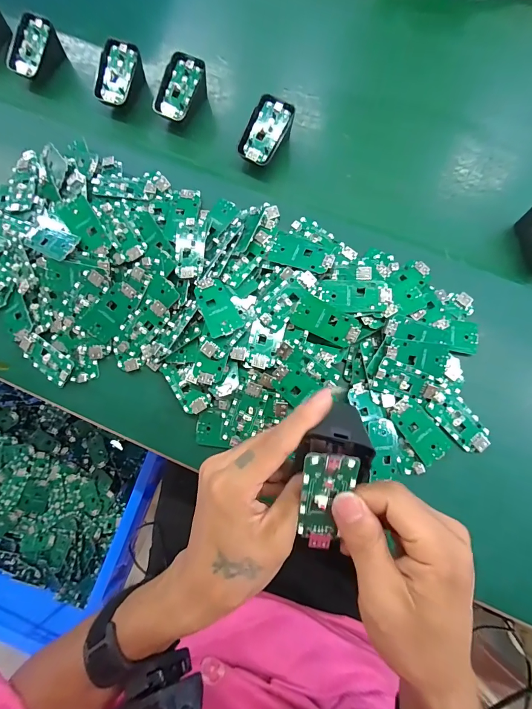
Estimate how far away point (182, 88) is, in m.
0.386
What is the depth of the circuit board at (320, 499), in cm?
20.8
